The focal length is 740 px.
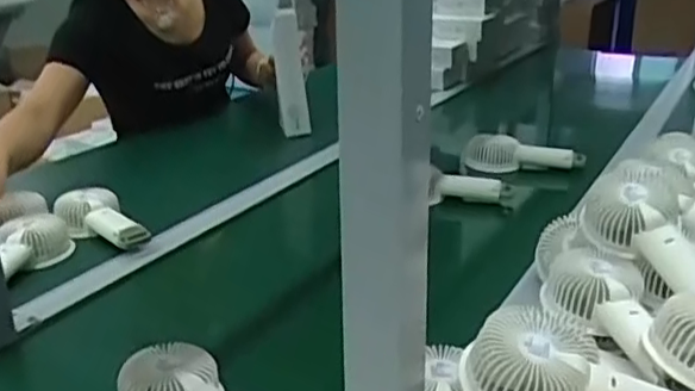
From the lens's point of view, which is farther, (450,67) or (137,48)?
(450,67)

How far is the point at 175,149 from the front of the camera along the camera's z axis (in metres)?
1.505

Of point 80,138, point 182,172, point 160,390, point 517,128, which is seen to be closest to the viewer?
point 160,390

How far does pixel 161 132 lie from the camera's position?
4.882 ft

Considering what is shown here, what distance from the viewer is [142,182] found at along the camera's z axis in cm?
157.0

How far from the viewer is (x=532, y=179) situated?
111.3 cm

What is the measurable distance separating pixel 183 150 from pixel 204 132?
0.068 meters

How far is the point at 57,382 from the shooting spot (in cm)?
77.0

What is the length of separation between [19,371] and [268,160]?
711 millimetres

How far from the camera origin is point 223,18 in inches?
57.76

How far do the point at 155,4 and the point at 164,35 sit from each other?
5.6 centimetres

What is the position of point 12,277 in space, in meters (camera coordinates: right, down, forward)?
(-0.379, 0.092, 0.838)

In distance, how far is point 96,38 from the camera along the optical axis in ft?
4.470

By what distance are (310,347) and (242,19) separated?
0.745 metres

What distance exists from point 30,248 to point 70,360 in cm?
15.2

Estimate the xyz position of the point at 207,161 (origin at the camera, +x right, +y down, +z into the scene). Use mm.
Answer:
(-280, -68, 1485)

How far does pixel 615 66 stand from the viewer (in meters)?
1.709

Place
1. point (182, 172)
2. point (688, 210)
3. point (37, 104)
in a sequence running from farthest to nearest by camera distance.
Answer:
point (182, 172) → point (37, 104) → point (688, 210)

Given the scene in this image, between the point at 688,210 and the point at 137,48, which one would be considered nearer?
the point at 688,210

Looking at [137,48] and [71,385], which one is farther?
[137,48]

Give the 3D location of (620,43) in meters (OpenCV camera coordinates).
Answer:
(0.642, -0.356, 1.740)

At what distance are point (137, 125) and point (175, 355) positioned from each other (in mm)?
944

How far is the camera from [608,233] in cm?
67.4
